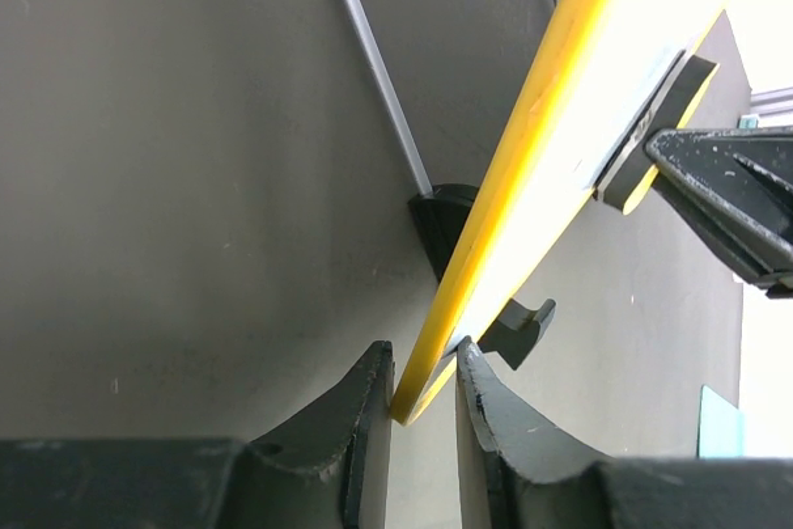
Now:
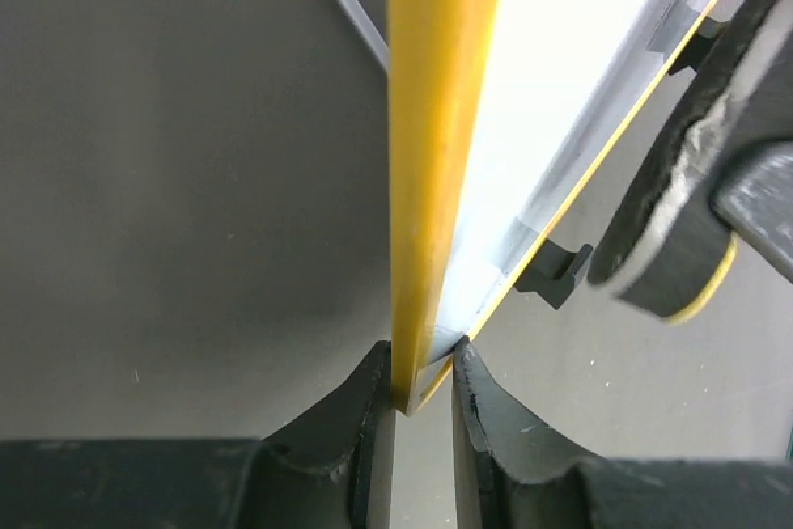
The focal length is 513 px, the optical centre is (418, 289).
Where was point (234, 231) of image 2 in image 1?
[232, 240]
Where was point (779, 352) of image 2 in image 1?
[680, 418]
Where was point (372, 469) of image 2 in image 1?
on the gripper
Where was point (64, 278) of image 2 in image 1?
[60, 264]
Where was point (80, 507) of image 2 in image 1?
on the gripper
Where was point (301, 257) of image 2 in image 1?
[290, 275]
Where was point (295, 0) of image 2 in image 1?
[302, 41]
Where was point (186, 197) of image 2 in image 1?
[190, 200]
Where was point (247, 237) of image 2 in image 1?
[243, 249]
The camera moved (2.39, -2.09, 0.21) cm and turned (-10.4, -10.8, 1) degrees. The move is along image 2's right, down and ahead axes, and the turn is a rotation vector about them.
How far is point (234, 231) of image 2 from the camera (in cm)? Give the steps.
In image 1: (232, 240)
Lens distortion: small
Corrected for the turn = (232, 240) rotated by (10.4, 10.8, -1) degrees = (330, 150)
Disparity in x = 330 - 234 = 96 px
Pixels from centre = 330 - 418 = -88 px
Depth = (focal length * move right - pixels from centre * move ahead) / disparity = (513 * 2.39 - (-88) * 0.21) / 96 = (1226.07 - (-18.48)) / 96 = 1244.55 / 96 = 13.0 cm
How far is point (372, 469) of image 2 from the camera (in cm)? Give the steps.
In image 1: it moves with the camera, so can't triangulate
Depth by eye ~ 7.5 cm
